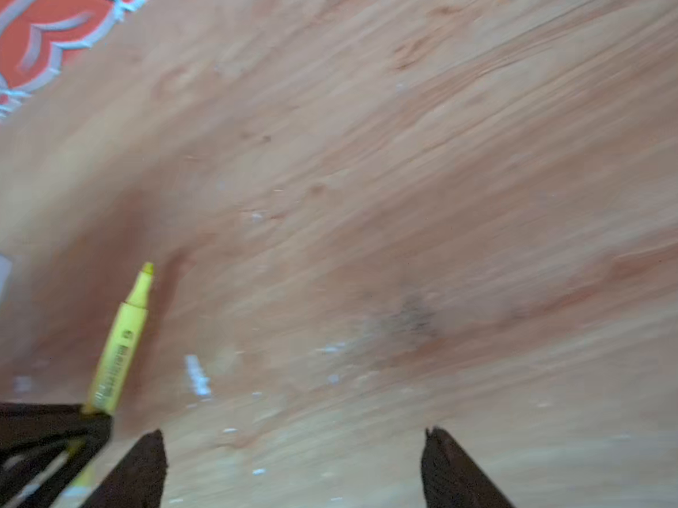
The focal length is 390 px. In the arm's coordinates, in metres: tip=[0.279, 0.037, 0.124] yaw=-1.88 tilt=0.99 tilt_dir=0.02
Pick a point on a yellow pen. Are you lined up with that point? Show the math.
Yellow pen: at (117, 354)
Spot straight below the gripper: (396, 437)
Gap right in the image ≈ -0.146 m
Gap up in the image ≈ 0.042 m
Image right, in the arm's axes = (cos(yaw), sin(yaw)) = (cos(-1.88), sin(-1.88)) = (-0.304, -0.953)
Image up, in the arm's axes = (-sin(yaw), cos(yaw)) = (0.953, -0.304)
Move = gap right × image right + gap up × image up = -0.146 × (-0.304, -0.953) + 0.042 × (0.953, -0.304) = (0.084, 0.126) m
Goal = tip + move = (0.279, 0.037) + (0.084, 0.126) = (0.363, 0.163) m
Length of the move = √(0.084² + 0.126²) = 0.151 m
Lined up (within 0.02 m)? 0.151 ≥ 0.02, so no
